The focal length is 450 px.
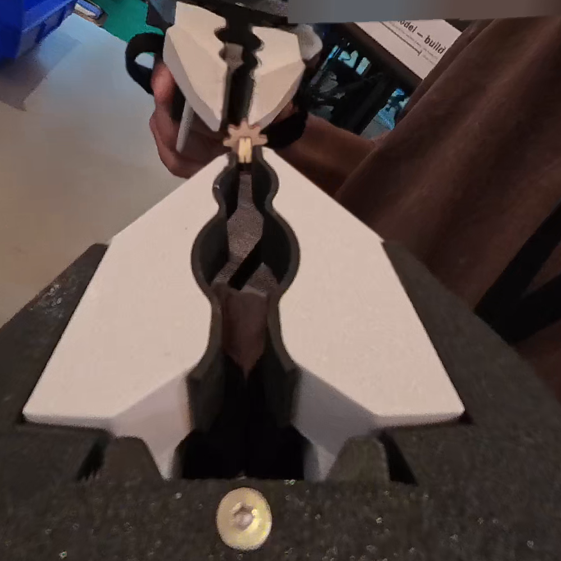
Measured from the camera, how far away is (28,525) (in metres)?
0.053

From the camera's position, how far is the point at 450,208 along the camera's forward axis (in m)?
0.275

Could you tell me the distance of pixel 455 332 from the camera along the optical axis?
0.267 ft

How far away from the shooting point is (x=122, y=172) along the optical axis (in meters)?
0.366

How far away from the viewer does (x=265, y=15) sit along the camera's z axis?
22.2 centimetres

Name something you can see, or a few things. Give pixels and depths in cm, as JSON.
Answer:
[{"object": "small wooden gear", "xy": [245, 133], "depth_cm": 13.9}]

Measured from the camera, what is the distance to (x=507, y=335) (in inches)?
8.99

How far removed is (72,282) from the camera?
8.5 centimetres

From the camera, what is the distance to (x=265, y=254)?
0.383 ft

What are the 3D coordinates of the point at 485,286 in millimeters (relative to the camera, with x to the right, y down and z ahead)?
(107, -1, 250)

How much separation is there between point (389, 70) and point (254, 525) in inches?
24.24

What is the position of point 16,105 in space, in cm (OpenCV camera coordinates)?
(-21.8, -14.5, 33.9)

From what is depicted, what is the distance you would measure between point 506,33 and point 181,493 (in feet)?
1.065
